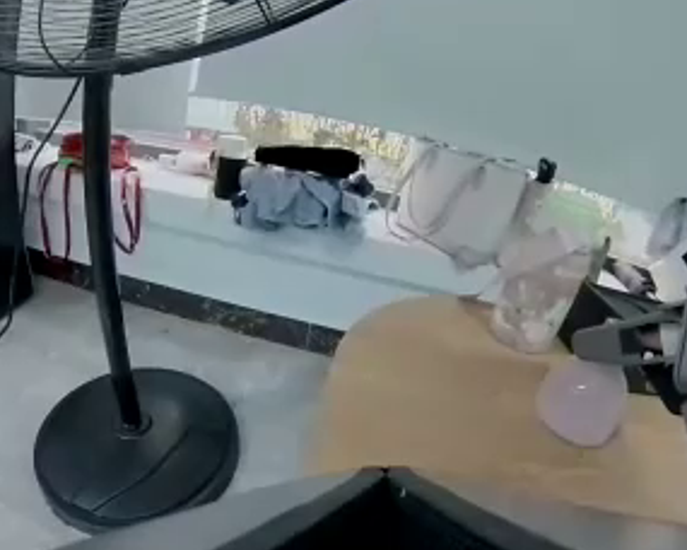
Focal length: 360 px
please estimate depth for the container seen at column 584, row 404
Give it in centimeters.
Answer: ~25.2 cm.
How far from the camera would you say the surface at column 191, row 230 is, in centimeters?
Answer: ~93.0 cm.
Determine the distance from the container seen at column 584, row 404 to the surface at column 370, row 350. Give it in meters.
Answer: ~0.197 m.
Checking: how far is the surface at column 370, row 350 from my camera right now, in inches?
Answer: ~13.4 in.
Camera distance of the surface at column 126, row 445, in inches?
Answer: ~23.6 in.
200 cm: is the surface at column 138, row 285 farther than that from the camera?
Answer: No.
